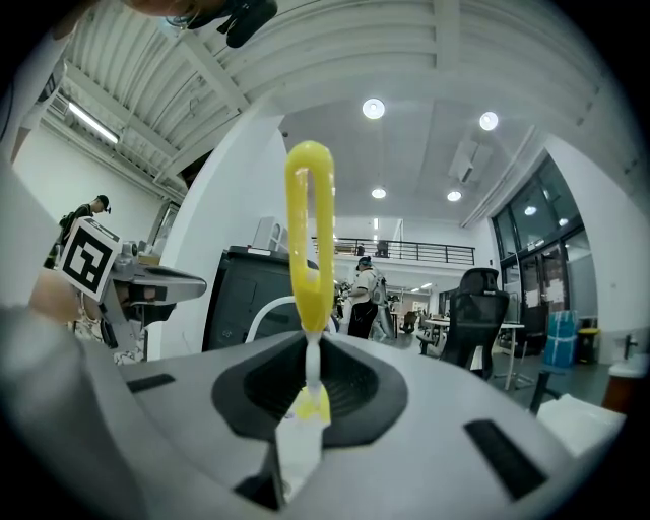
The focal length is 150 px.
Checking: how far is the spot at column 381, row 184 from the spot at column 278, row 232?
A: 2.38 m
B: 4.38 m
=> B
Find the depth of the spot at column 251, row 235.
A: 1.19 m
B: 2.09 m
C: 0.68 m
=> B
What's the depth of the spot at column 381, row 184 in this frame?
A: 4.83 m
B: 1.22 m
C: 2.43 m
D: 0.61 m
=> A
